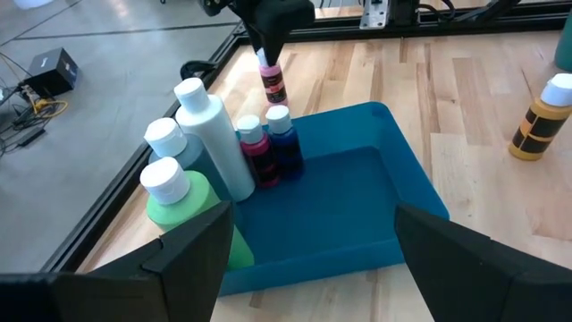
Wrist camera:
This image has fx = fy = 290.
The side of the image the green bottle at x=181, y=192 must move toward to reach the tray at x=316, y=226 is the right.
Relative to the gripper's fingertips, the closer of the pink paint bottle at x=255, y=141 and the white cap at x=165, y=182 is the white cap.
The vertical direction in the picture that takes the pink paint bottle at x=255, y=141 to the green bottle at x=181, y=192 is down.
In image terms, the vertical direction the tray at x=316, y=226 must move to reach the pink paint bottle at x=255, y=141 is up.
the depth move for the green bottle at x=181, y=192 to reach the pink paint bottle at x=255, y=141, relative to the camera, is farther
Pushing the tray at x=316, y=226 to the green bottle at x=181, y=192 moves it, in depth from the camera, closer
